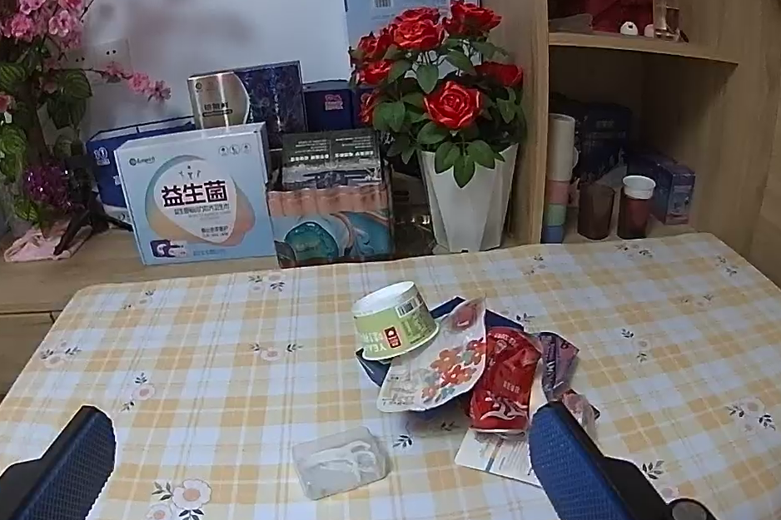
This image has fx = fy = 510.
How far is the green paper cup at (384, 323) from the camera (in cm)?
51.0
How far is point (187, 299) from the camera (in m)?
0.770
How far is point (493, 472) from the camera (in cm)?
42.3
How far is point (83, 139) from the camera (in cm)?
111.0
